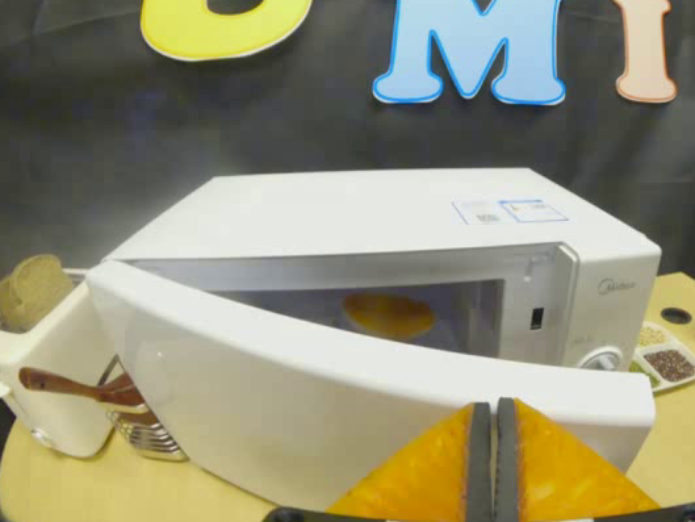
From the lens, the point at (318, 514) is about 0.079 m away.
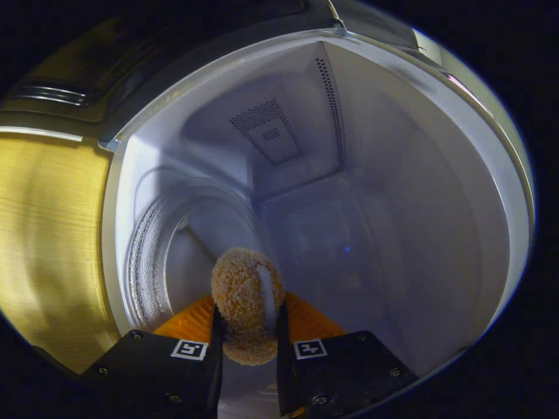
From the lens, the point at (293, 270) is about 0.333 m away.
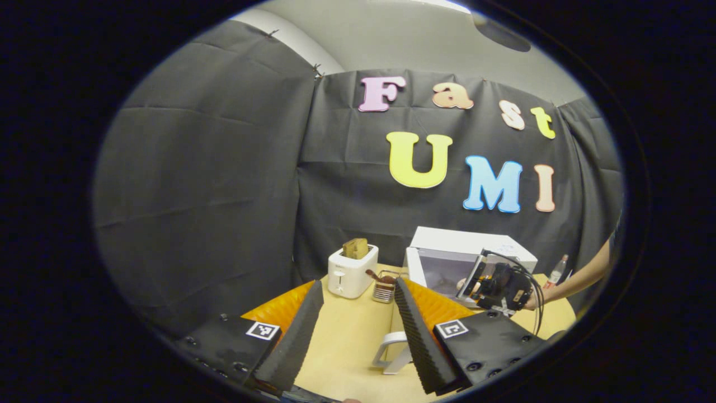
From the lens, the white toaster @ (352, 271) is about 0.542 m away.
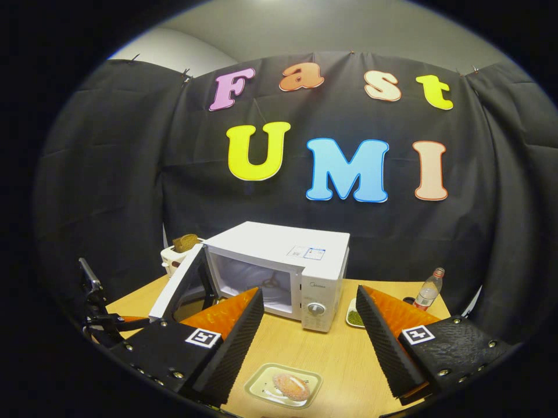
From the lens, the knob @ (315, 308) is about 0.362 m away.
